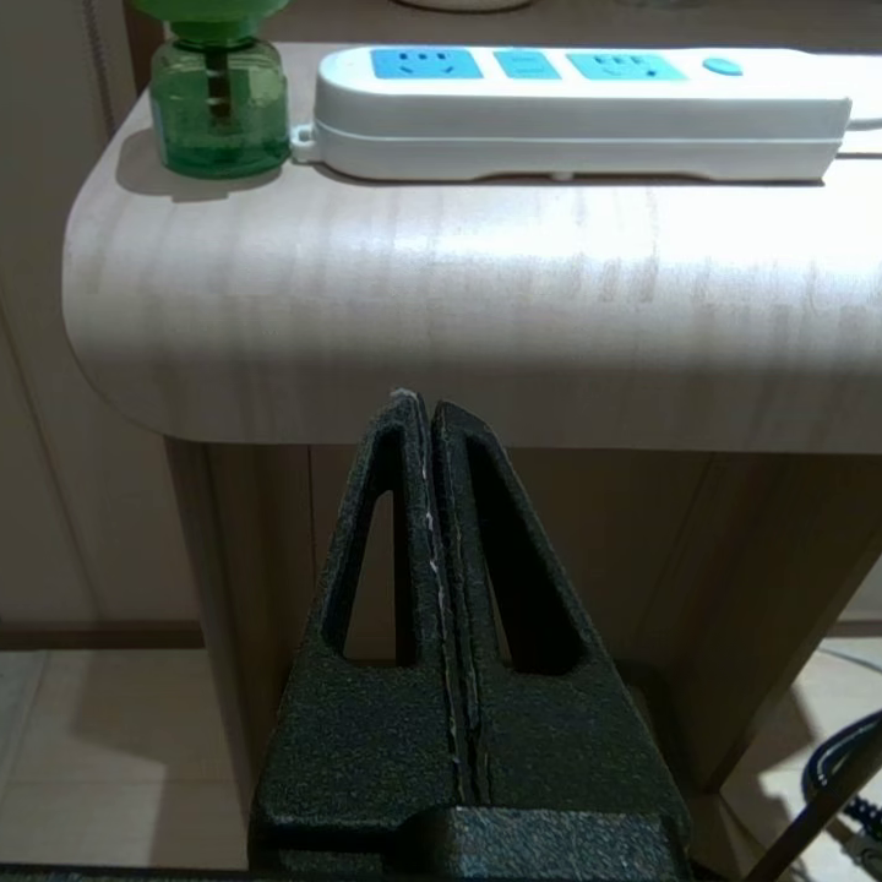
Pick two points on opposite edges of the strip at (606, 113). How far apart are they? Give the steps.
Physical size ≈ 16.8 cm
Edges: (314, 113), (850, 113)
Size in the image = 850 - 314 = 536 px
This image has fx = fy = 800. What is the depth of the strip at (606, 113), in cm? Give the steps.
Distance = focal length × physical size / size in the image = 800 × 16.8 / 536 = 25.1 cm
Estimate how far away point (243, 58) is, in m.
0.244
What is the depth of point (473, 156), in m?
0.255
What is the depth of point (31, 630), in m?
1.021
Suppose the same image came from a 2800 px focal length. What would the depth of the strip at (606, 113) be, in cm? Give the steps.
Distance = focal length × physical size / size in the image = 2800 × 16.8 / 536 = 87.8 cm
